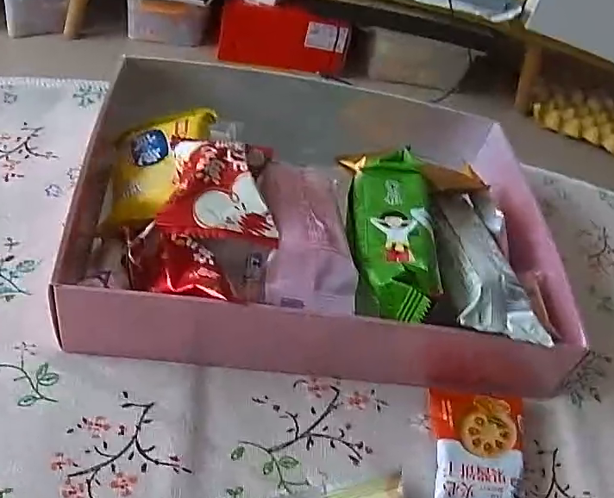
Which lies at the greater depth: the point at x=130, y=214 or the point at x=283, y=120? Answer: the point at x=283, y=120
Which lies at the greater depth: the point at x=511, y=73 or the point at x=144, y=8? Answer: the point at x=511, y=73
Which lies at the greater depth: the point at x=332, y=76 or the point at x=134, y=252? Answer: the point at x=332, y=76
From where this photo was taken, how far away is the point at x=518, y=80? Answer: 1177 mm
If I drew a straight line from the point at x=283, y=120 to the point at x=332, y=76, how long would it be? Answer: 769 mm
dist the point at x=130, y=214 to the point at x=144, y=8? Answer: 896 mm
